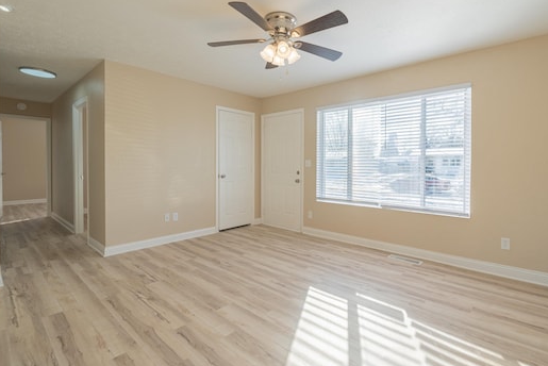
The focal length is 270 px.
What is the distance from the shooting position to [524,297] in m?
2.32

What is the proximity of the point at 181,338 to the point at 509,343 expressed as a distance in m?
2.28

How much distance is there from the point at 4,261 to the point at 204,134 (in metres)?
2.94

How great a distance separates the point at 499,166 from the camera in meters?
2.73

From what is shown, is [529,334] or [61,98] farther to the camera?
[61,98]

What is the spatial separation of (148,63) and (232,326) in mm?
3419

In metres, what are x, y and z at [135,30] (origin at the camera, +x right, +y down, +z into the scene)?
(-1.38, -1.55, 2.75)

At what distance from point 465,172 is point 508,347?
191 cm

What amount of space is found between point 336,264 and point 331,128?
2233 mm

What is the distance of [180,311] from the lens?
2360mm

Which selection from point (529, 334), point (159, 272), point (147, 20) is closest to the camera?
point (529, 334)

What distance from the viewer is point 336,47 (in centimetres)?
290

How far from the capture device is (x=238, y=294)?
261 centimetres

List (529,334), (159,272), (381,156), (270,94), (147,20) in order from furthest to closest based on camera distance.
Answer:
(270,94), (381,156), (159,272), (147,20), (529,334)

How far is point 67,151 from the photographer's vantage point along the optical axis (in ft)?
17.6

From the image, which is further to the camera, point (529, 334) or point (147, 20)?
point (147, 20)

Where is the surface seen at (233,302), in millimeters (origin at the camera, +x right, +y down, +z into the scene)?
(-338, 1053, 2460)

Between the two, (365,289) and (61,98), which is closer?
(365,289)

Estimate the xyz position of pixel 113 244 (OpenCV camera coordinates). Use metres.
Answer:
(-2.09, 0.79, 3.77)

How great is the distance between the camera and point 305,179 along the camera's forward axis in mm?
4721

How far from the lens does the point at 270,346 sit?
186cm

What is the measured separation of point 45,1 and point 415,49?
358 centimetres

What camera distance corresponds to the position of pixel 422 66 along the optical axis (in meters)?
3.22
